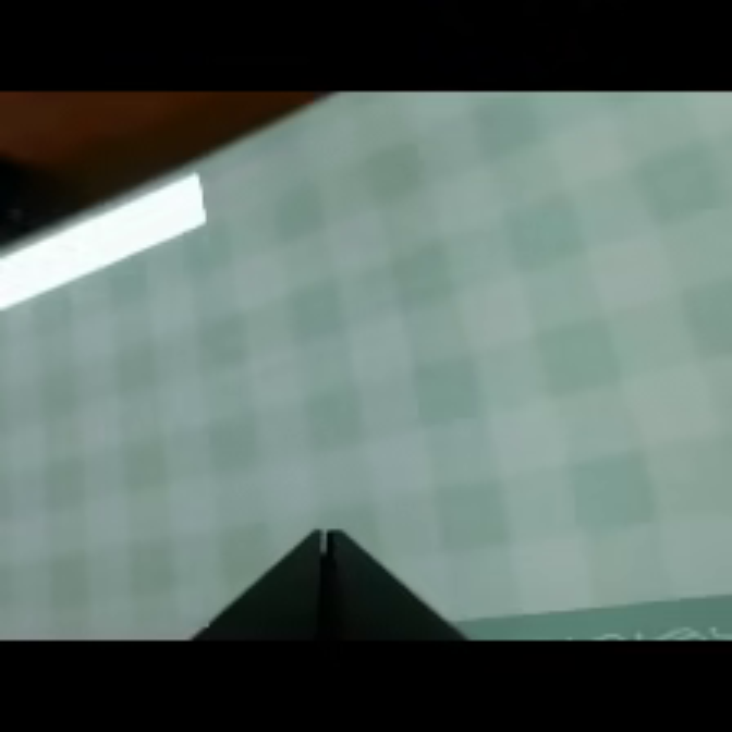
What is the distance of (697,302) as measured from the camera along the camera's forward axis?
0.409 m

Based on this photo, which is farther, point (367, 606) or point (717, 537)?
point (717, 537)

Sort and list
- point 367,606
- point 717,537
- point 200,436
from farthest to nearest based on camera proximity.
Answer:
1. point 200,436
2. point 717,537
3. point 367,606

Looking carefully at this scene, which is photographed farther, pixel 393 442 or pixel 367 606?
pixel 393 442

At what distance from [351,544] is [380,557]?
289 mm

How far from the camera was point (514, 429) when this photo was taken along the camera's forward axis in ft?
1.445

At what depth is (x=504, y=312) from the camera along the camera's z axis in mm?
458

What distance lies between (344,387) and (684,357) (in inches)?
8.00

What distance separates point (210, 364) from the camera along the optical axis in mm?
553

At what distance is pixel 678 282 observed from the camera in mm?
416

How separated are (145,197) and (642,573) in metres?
0.457

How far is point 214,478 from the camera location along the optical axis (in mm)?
533

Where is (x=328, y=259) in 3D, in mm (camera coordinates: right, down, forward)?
(7, -103, 523)

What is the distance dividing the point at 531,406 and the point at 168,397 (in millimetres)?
270

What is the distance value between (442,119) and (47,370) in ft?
1.228

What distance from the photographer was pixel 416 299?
486mm

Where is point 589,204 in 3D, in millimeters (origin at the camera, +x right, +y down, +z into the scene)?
(162, -121, 446)

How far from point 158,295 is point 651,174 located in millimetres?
357

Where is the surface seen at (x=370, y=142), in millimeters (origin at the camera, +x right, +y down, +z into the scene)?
(37, -185, 524)

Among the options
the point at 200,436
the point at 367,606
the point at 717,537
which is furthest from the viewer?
the point at 200,436

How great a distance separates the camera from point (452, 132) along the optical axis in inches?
19.55

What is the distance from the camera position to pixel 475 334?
0.463 m
